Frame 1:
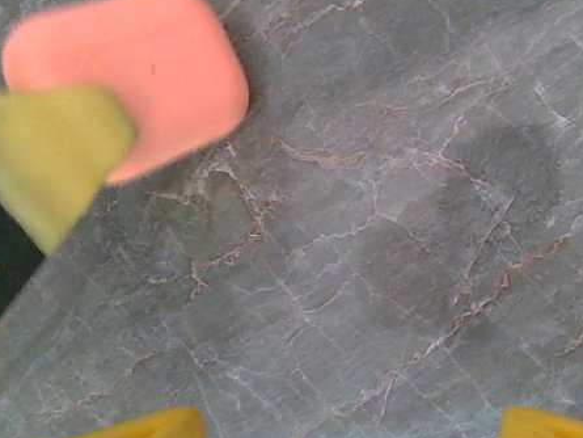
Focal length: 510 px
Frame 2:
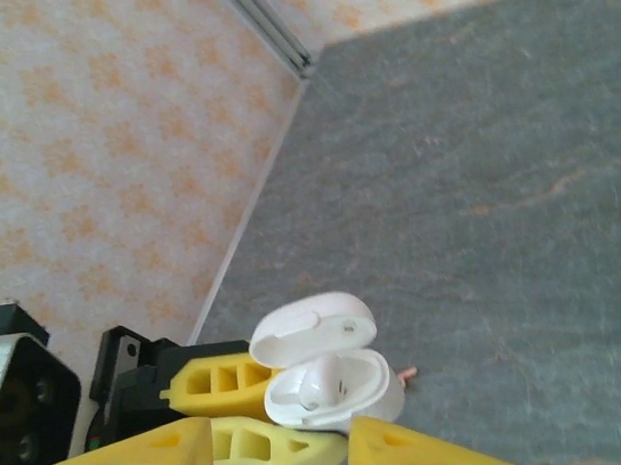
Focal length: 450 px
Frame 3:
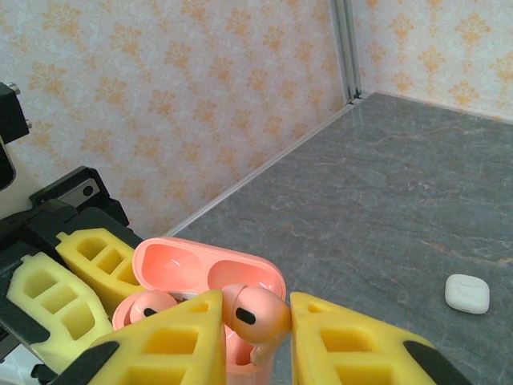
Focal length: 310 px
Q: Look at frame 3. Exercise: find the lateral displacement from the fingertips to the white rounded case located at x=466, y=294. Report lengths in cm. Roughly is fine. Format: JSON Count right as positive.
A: {"right_cm": 25}
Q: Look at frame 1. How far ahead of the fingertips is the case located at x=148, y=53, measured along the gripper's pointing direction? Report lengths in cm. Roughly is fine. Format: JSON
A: {"result_cm": 7}
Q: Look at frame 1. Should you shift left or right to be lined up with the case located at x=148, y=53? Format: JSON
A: {"result": "left"}
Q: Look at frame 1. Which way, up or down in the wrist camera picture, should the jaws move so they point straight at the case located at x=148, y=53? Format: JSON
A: {"result": "up"}
